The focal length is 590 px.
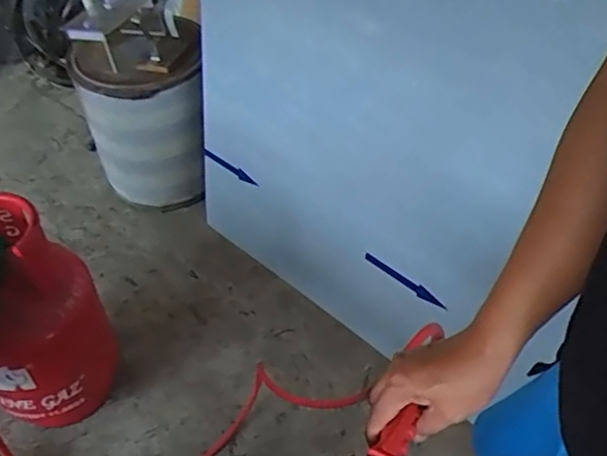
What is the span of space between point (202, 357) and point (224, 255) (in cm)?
33.6

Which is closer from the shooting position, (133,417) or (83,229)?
(133,417)

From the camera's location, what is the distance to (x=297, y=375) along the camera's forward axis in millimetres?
1479

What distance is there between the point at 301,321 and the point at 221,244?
1.159 feet

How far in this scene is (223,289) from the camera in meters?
1.640

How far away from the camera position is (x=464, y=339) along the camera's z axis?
51.9 centimetres

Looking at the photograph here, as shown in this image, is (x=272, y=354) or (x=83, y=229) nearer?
(x=272, y=354)

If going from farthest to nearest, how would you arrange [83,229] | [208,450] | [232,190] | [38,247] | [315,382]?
[83,229], [232,190], [315,382], [208,450], [38,247]

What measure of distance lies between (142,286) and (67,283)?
0.524m

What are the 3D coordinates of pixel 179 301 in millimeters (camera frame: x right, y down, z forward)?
(-339, 200, 1590)

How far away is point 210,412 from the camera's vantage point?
55.22 inches

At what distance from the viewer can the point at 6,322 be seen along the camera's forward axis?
103.7cm

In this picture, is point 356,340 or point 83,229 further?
point 83,229

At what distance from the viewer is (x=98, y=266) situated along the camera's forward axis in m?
1.705

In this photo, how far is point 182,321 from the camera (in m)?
1.549

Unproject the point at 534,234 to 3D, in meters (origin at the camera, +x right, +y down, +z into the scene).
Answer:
(0.190, 0.005, 0.489)

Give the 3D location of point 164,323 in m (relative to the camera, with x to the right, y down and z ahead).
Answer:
(-0.369, 0.253, 1.549)

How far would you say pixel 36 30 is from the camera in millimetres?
2234

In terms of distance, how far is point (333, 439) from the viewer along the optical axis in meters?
1.366

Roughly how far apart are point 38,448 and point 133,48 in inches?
44.83

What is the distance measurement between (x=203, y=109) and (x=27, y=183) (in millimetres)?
765

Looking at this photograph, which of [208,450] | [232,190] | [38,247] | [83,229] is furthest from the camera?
[83,229]

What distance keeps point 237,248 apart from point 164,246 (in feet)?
0.847
